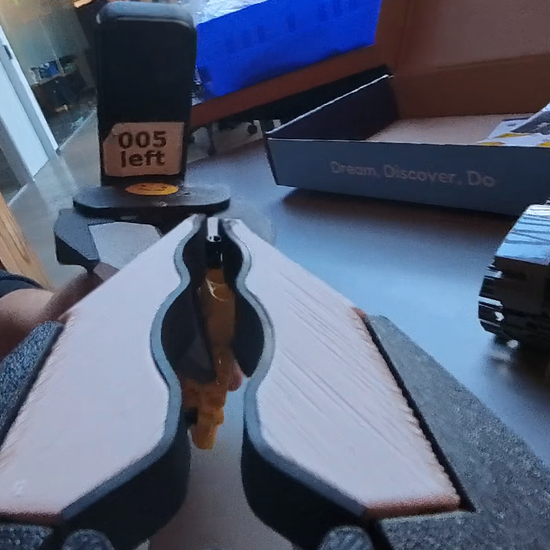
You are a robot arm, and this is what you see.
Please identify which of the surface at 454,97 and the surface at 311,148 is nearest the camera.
surface at 311,148
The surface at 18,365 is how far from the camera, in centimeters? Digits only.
8.0
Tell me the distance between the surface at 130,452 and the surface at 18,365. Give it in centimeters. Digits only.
2.8
